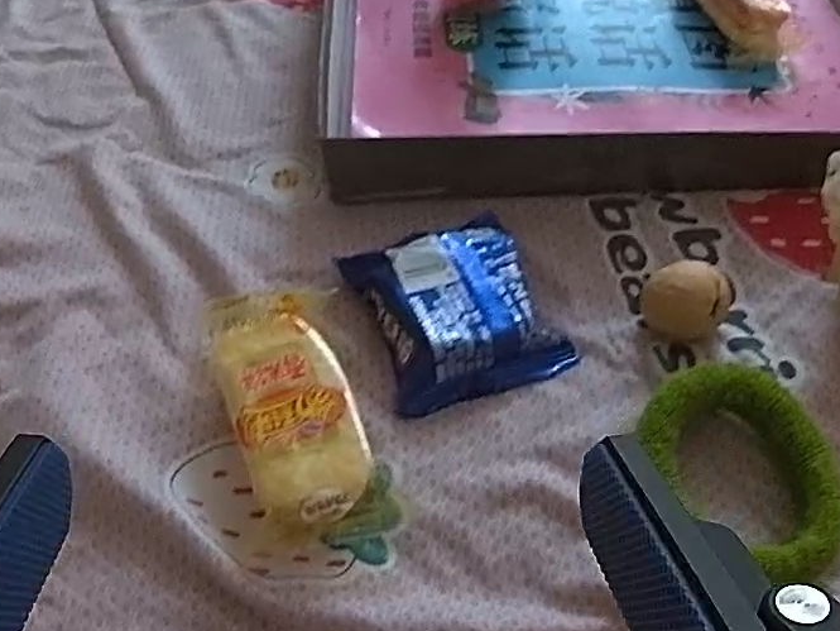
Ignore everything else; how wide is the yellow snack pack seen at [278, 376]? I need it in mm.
39 millimetres
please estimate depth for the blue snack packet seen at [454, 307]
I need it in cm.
27.5 centimetres
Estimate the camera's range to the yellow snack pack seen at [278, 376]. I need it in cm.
25.5 centimetres
